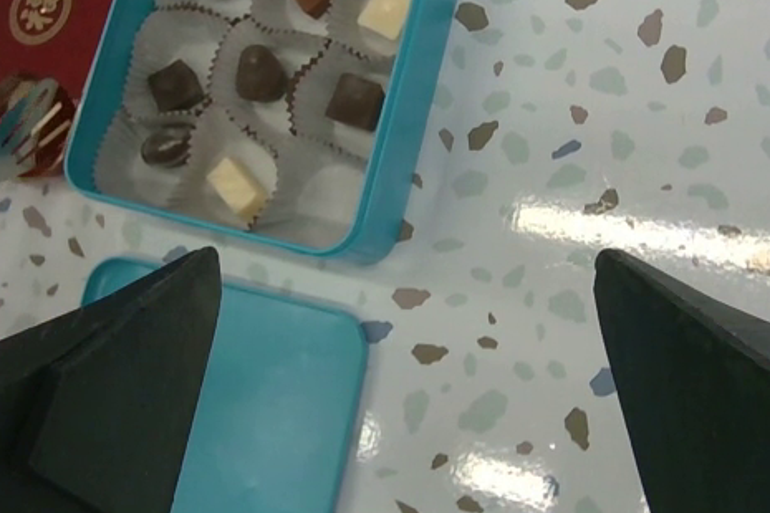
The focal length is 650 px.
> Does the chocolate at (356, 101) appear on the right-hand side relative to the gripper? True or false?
False.
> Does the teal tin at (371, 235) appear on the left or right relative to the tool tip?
That's left.
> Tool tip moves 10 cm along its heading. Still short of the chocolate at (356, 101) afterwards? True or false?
True.
